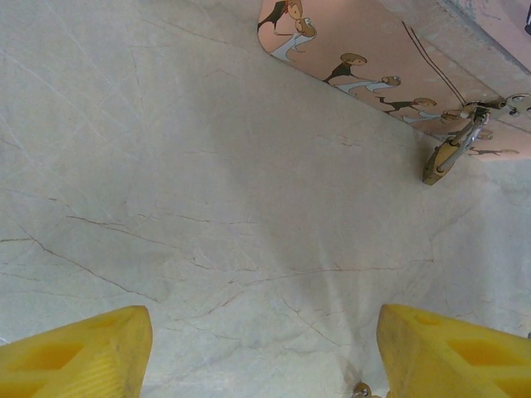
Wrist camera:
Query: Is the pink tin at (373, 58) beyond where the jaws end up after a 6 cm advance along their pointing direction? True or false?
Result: true
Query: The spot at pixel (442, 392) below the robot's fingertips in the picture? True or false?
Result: true
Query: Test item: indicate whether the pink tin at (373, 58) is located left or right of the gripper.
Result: right
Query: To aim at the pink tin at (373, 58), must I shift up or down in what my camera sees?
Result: up
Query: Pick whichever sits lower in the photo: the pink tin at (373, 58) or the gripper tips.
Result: the gripper tips
